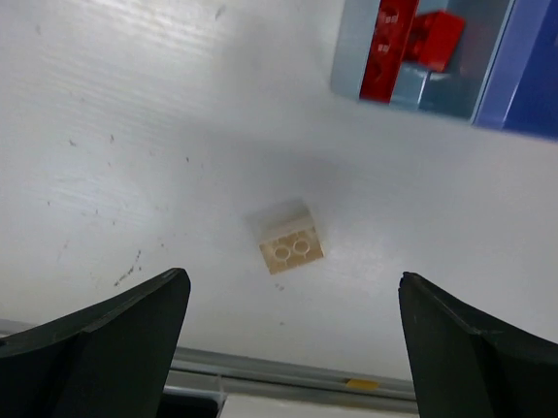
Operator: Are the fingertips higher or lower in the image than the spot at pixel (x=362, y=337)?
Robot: Higher
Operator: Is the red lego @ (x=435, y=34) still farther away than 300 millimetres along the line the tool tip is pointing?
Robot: No
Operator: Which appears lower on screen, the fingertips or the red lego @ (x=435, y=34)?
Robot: The fingertips
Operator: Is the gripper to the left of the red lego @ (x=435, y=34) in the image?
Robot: Yes
